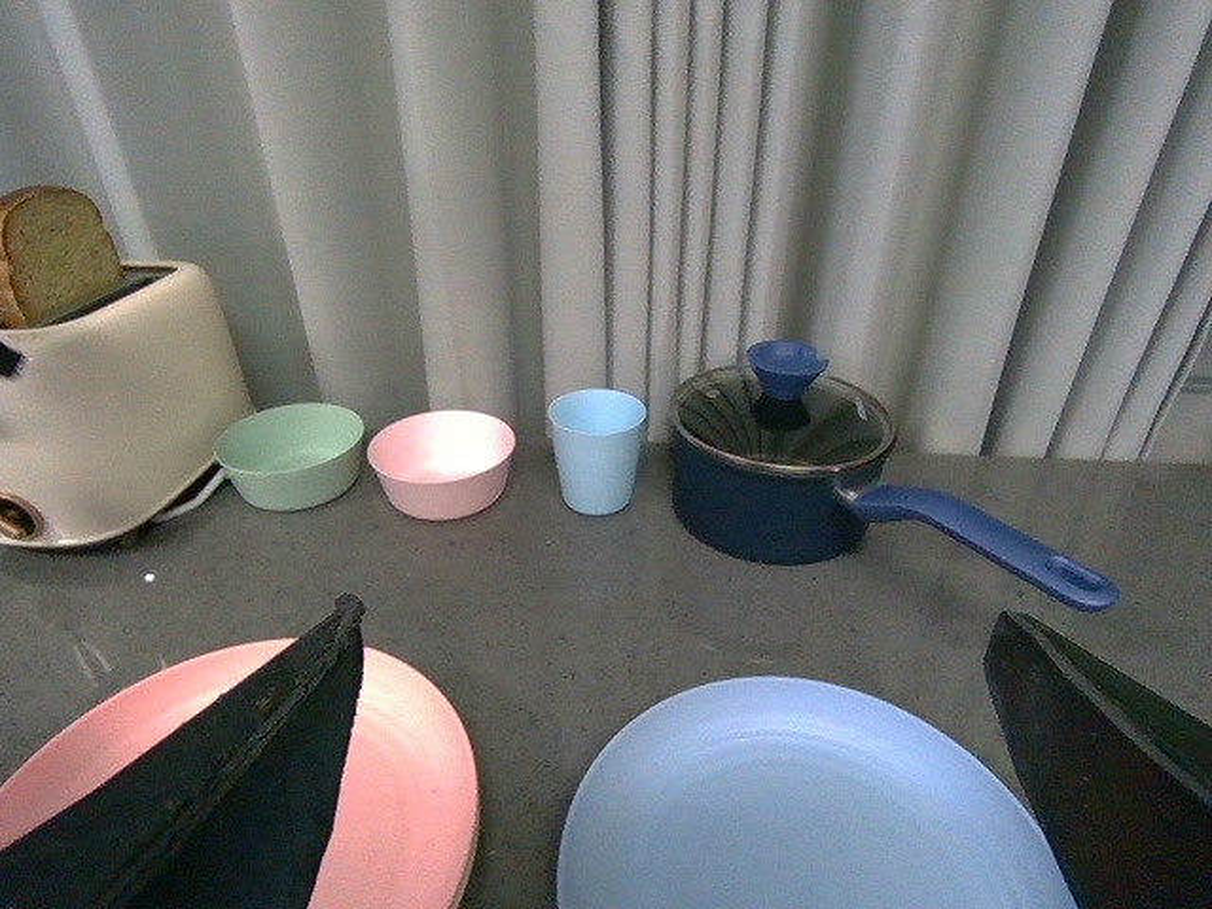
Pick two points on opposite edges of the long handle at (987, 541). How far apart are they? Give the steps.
Actual size ≈ 16.1 cm
Edge pixels: (861, 488), (1118, 596)
Size in the image = √((1118 - 861)² + (596 - 488)²) = 279 px
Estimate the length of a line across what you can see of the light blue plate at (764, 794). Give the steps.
Actual size ≈ 21.2 cm
Edge pixels: (578, 793), (1010, 793)
Size in the image = 1010 - 578 = 432 px
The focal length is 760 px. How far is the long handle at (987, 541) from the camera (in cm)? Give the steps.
Depth = focal length · actual size / size in the image = 760 · 16.1 / 279 = 43.9 cm
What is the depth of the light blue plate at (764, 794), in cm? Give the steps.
Depth = focal length · actual size / size in the image = 760 · 21.2 / 432 = 37.3 cm
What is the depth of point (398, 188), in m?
0.630
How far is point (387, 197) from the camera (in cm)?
64.0
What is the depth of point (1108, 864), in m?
0.080
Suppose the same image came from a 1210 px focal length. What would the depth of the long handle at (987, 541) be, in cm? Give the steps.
Depth = focal length · actual size / size in the image = 1210 · 16.1 / 279 = 69.8 cm
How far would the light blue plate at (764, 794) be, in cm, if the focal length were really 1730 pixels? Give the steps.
Depth = focal length · actual size / size in the image = 1730 · 21.2 / 432 = 84.9 cm
